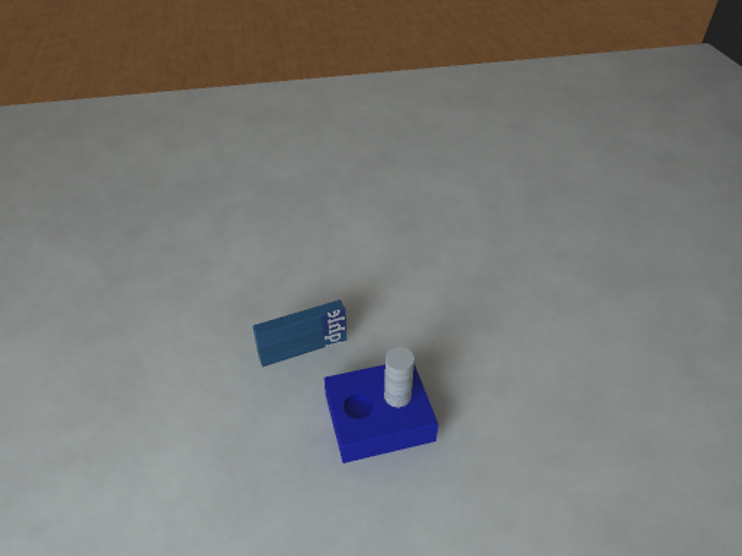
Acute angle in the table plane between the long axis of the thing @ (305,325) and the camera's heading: 67 deg
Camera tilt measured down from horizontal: 44 deg
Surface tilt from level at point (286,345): 90 deg
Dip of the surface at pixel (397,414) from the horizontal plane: 1 deg
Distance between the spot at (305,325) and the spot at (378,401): 3 inches
